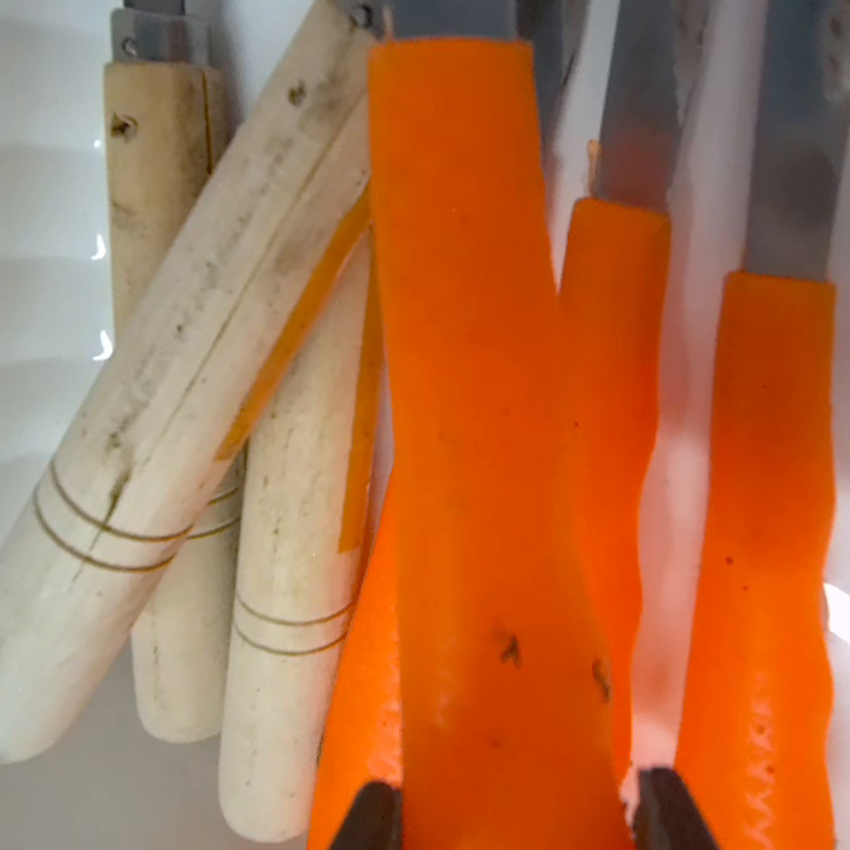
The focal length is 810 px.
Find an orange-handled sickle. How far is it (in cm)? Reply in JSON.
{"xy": [758, 689], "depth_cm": 12.8}
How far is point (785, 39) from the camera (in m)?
0.115
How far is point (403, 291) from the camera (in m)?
0.084
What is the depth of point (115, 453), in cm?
12.3
